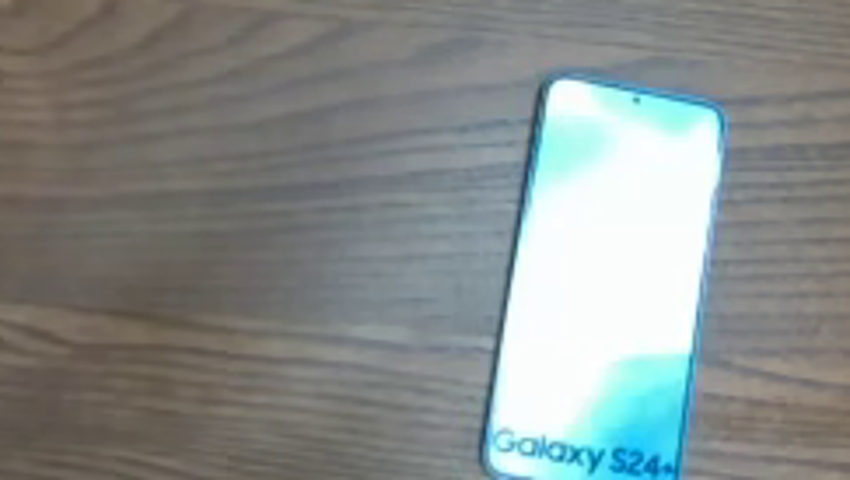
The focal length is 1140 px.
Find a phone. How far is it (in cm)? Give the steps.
Pixel: (585, 415)
Opposite edges: (513, 274), (702, 305)
Apparent size = √((702 - 513)² + (305 - 274)²) = 192 px
Physical size ≈ 7.6 cm
Depth = focal length × physical size / apparent size = 1140 × 7.6 / 192 = 45.1 cm
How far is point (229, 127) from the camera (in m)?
0.446
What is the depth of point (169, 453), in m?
0.421
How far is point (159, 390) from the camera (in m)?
0.425
